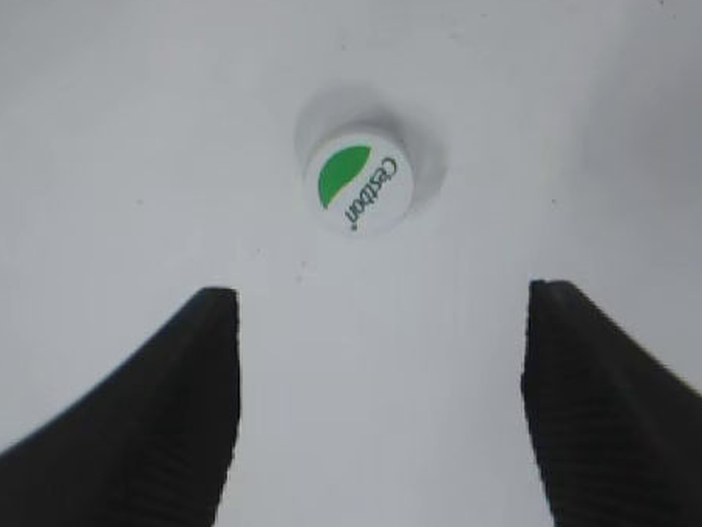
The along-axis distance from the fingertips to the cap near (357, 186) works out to 8.3 cm.
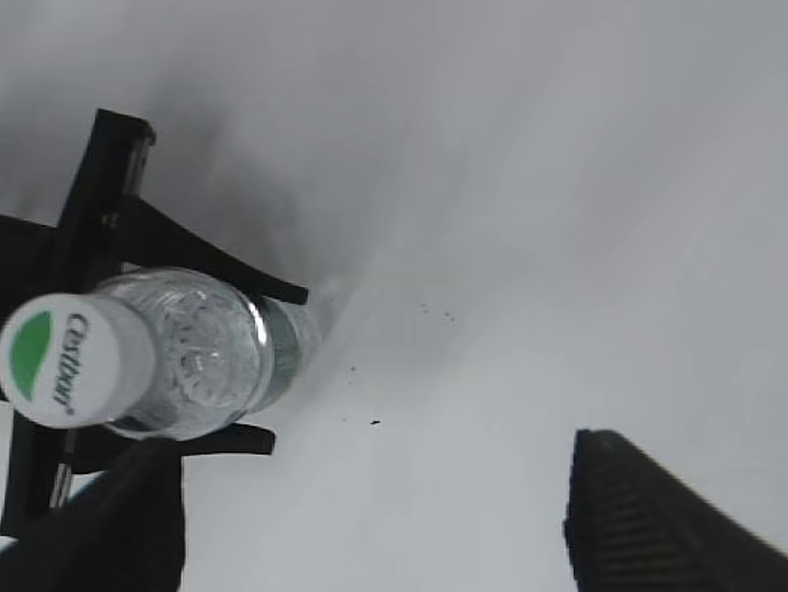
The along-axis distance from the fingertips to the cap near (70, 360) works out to 5.3 cm.
